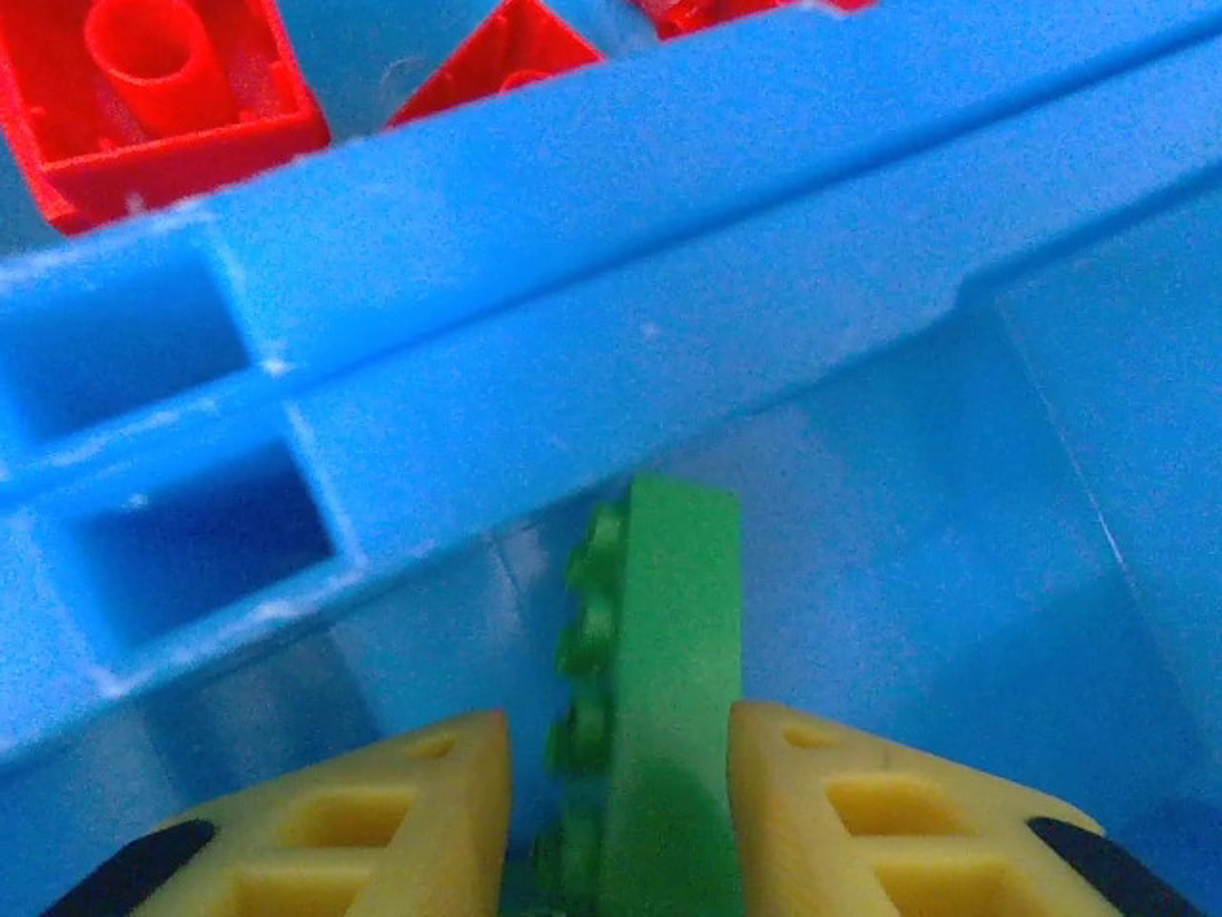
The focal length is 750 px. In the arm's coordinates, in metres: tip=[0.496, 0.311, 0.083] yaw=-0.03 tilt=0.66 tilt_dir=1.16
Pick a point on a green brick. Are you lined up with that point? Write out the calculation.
Green brick: pixel (669, 669)
Going straight down, the gripper lands at: (590, 720)
Error right in the picture: about 0.011 m
Error up in the picture: about 0.006 m
Picture right, in the arm's axes = (cos(yaw), sin(yaw)) = (cos(-0.03), sin(-0.03)) = (1.000, -0.030)
Picture up, in the arm's axes = (-sin(yaw), cos(yaw)) = (0.030, 1.000)
Move = error right * picture right + error up * picture up = 0.011 * (1.000, -0.030) + 0.006 * (0.030, 1.000) = (0.011, 0.006) m
Goal = tip + move = (0.496, 0.311) + (0.011, 0.006) = (0.507, 0.317) m
Length of the move = sqrt(0.011^2 + 0.006^2) = 0.013 m
Lined up (within 0.02 m)? 0.013 < 0.02, so yes
